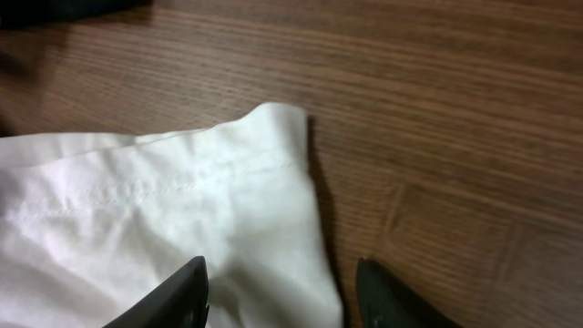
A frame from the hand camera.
the wooden tabletop located at (456, 137) camera distance: 0.097 meters
the spot at pixel (422, 171) range from camera: 0.098 meters
the spot at pixel (491, 186) distance from lens: 0.093 meters
the spot at pixel (58, 44) camera distance: 0.140 meters
